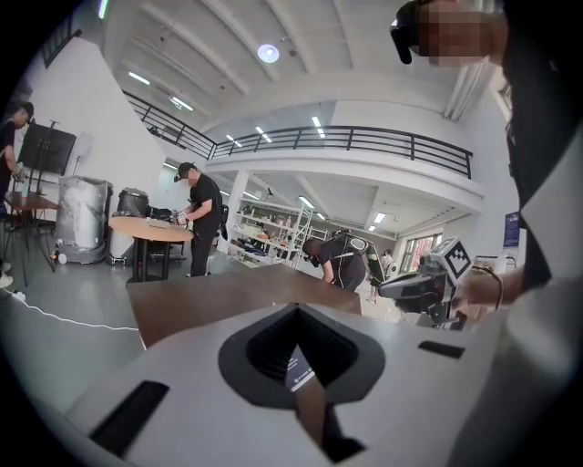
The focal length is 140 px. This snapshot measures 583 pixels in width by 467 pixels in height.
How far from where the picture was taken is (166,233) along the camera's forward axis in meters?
1.103

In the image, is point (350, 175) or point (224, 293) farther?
point (350, 175)

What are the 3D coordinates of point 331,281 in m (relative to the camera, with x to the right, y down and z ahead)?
(0.382, 0.474, 1.347)

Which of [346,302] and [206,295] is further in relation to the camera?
[346,302]

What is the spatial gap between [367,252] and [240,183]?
340.9 centimetres

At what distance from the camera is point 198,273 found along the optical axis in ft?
5.331

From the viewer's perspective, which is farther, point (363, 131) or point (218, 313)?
point (363, 131)

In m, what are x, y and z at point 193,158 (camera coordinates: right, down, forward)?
(-3.545, -2.727, 3.851)

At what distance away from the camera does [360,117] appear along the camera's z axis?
2.429 m

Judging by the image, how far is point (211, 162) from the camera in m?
4.137

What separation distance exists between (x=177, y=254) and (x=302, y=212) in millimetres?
2425

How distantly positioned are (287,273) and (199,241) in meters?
1.272

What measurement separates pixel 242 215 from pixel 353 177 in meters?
2.609

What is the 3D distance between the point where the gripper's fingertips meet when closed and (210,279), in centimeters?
69.8

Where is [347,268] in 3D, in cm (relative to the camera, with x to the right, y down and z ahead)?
(53.4, 33.3, 129.9)

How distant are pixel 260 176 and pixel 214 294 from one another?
14.828ft

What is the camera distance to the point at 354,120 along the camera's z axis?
2484 millimetres

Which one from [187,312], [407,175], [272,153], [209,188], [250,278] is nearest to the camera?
[187,312]

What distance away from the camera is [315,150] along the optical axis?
2442 mm

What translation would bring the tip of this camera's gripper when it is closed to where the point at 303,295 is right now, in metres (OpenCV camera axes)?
(0.052, 0.314, 0.680)

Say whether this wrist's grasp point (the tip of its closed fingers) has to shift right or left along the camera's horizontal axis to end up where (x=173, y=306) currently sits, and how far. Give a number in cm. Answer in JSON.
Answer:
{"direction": "left", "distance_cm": 42.2}

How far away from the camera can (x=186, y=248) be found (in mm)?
2693

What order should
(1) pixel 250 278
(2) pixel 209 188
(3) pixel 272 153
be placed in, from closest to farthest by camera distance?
(1) pixel 250 278, (2) pixel 209 188, (3) pixel 272 153

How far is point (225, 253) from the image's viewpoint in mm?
3532

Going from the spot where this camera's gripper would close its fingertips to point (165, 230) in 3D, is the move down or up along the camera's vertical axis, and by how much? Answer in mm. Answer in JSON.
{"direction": "up", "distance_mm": 108}

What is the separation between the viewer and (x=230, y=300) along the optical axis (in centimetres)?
52.8

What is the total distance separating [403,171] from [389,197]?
122.8cm
